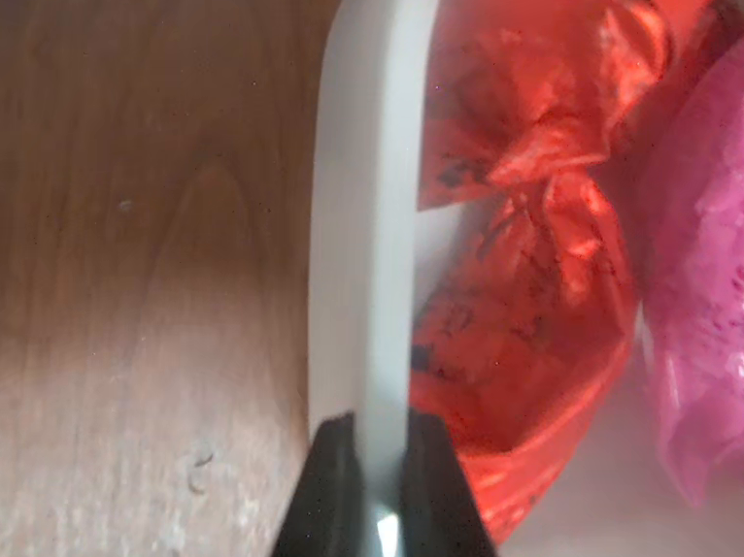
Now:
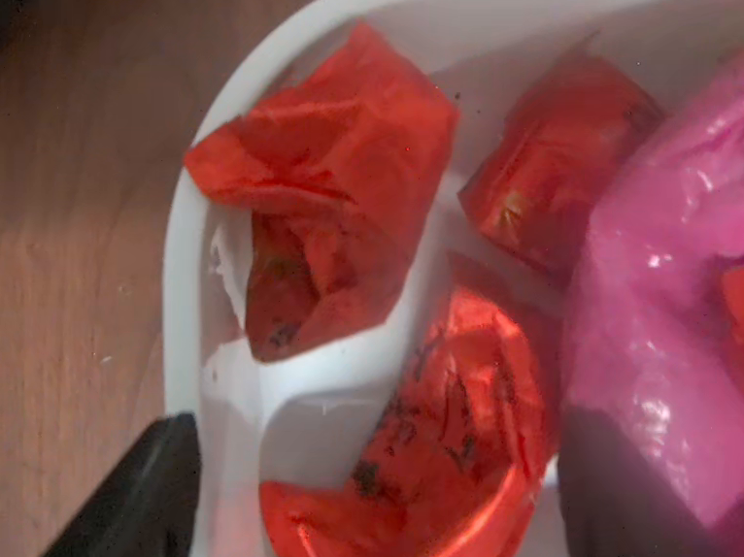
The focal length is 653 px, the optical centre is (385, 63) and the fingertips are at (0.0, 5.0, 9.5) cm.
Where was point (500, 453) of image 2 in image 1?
[603, 327]
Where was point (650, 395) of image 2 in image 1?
out of view
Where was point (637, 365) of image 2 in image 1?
out of view
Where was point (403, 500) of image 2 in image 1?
[471, 381]
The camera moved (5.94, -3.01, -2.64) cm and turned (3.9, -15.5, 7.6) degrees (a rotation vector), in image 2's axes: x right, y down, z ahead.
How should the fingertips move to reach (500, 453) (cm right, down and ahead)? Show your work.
Match in image 1: (603, 327)
Lens distortion: small
Corrected for the turn = (603, 327) rotated by (-3.9, 15.5, -7.6) degrees = (882, 376)
Disparity in x = 882 - 500 = 382 px
Pixels from centre = 882 - 385 = 497 px
Depth = (focal length × move right - pixels from centre × move ahead) / disparity = (653 × 5.94 - 497 × (-2.64)) / 382 = (3878.82 - (-1312.08)) / 382 = 5190.9 / 382 = 13.6 cm
Right of the camera ≈ 2.4 cm
Down from the camera ≈ 7.6 cm
From the fingertips = (right, down, depth) - fingertips = (2.4, 7.6, 13.6) - (0.0, 5.0, 9.5) = (2.4, 2.6, 4.1) cm
Would closing now pinch that exact spot? no
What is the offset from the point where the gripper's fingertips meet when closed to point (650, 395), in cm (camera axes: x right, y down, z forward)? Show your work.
Match in image 1: out of view, so can't triangulate
Estimated depth ≈ 12.2 cm
Right of the camera ≈ 5.0 cm
Down from the camera ≈ 5.8 cm
From the fingertips = (right, down, depth) - fingertips = (5.0, 5.8, 12.2) - (0.0, 5.0, 9.5) = (5.0, 0.8, 2.7) cm
Would closing now pinch that exact spot? no
